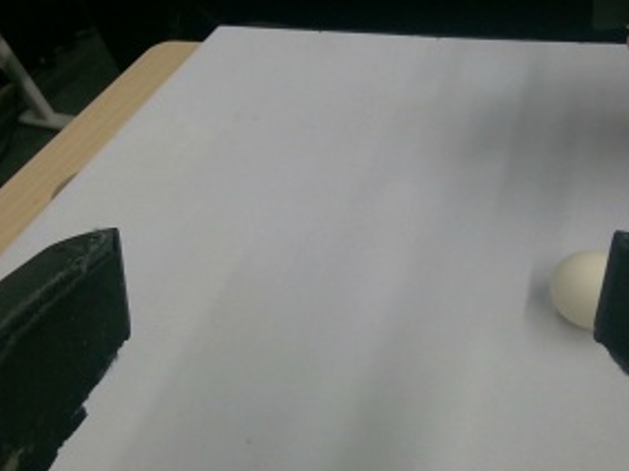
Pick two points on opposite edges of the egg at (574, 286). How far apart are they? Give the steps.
True size ~ 3.6 cm
Edges: (567, 322), (582, 252)
Size in the image = sqrt((582 - 567)**2 + (322 - 252)**2) = 72 px
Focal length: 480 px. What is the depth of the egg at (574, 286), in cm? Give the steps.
Depth = focal length * true size / size in the image = 480 * 3.6 / 72 = 24.0 cm
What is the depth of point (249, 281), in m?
0.304
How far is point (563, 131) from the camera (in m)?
0.352
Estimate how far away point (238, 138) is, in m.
0.405
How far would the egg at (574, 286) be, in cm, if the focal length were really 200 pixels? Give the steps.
Depth = focal length * true size / size in the image = 200 * 3.6 / 72 = 10.0 cm
